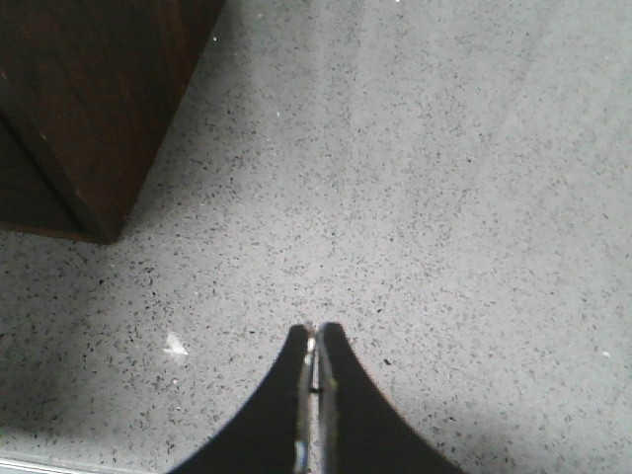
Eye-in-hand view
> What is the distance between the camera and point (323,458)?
Roughly 92mm
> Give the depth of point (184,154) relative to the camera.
Roughly 325mm
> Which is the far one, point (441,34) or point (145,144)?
Point (441,34)
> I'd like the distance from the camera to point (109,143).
Roughly 257mm
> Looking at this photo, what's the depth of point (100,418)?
Roughly 236mm
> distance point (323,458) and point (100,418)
Roughly 186mm
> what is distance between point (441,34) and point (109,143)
Roughly 283mm
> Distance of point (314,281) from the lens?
Roughly 278mm
